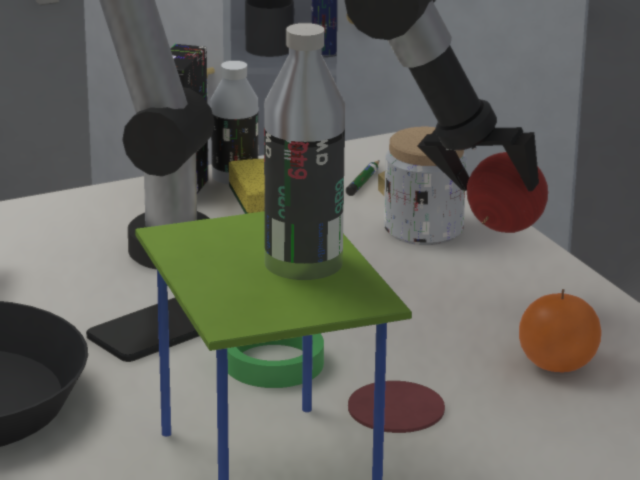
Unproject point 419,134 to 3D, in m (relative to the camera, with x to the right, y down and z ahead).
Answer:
(0.110, -0.117, 2.097)

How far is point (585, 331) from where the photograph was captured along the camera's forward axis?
1797 mm

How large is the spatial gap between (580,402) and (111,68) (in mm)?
1596

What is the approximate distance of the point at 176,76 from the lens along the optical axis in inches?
77.97

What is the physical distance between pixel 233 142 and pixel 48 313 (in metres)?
0.452

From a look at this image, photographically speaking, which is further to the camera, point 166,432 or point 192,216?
point 192,216

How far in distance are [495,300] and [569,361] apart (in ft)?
0.613

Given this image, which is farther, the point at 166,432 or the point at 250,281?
the point at 166,432

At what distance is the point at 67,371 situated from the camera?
1.791 meters

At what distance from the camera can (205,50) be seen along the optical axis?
2178 mm

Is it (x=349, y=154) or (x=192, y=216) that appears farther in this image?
(x=349, y=154)

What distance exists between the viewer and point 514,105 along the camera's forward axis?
3267 mm

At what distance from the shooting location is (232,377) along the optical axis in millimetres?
1819

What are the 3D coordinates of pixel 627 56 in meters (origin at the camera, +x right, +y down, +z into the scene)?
(0.769, -0.459, 4.738)

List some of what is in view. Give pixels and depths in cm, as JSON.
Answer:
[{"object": "marker", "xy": [362, 178], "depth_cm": 223.3}, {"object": "coaster", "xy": [401, 406], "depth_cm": 176.4}]

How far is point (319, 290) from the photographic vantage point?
1.546 metres

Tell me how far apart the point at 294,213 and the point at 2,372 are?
1.387 ft

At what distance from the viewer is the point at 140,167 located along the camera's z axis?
1991mm
